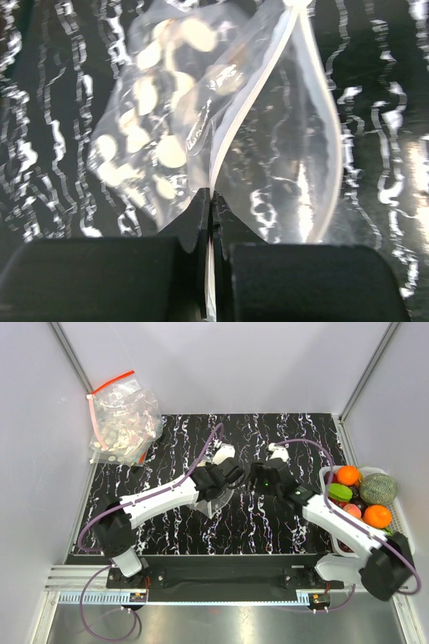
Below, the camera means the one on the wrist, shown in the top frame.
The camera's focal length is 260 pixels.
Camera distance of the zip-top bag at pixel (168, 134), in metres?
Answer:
The zip-top bag at pixel (168, 134) sits about 0.297 metres away.
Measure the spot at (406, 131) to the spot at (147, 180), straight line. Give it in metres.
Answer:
roughly 0.277 metres
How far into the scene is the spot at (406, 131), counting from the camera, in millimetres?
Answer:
About 256 millimetres.
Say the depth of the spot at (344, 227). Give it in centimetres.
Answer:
Its depth is about 27.0 centimetres.
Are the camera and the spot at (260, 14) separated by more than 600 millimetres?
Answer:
no
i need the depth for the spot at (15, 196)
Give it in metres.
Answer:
Depth: 0.353 metres.
